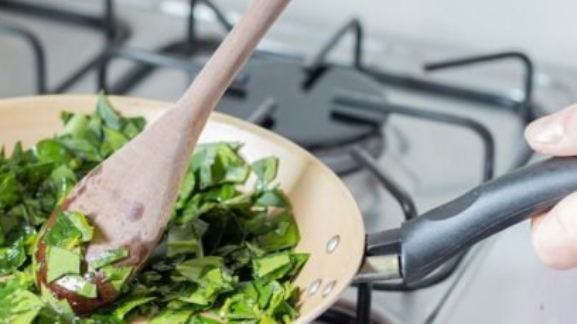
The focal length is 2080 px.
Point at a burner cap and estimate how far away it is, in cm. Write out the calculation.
Location: (310, 108)
Edge pixels: (241, 79), (382, 137)
Span in pixels = √((382 − 241)² + (137 − 79)²) = 152 px
True span ≈ 8.0 cm
Depth = focal length × true span ÷ span in pixels = 2080 × 8.0 ÷ 152 = 109.5 cm
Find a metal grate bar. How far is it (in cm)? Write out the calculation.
Location: (422, 113)
Edge pixels: (337, 96), (494, 146)
Span in pixels = √((494 − 337)² + (146 − 96)²) = 165 px
True span ≈ 8.6 cm
Depth = focal length × true span ÷ span in pixels = 2080 × 8.6 ÷ 165 = 108.4 cm
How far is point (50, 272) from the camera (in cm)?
89.6
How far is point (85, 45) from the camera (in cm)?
119.4
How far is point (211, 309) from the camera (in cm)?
90.4
